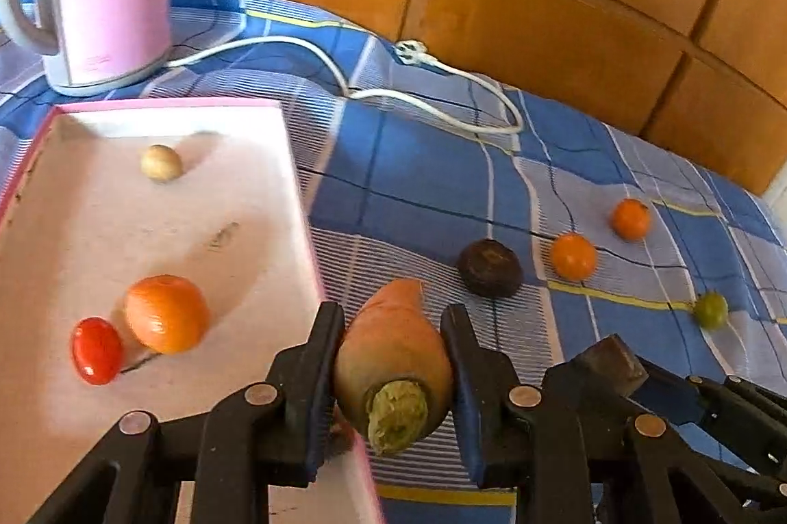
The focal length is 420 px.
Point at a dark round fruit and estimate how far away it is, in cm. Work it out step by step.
Location: (490, 271)
Opposite edges: (478, 240), (501, 298)
Span in the image = sqrt((501 - 478)**2 + (298 - 240)**2) = 62 px
Actual span ~ 3.9 cm
Distance = focal length * actual span / span in the image = 420 * 3.9 / 62 = 26.4 cm
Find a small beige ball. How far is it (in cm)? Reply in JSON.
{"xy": [159, 163], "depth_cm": 24.2}
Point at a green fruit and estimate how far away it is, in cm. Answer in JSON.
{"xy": [711, 308], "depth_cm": 27.3}
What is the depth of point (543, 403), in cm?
7.6
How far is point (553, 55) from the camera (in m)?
0.501
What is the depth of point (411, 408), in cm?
8.6
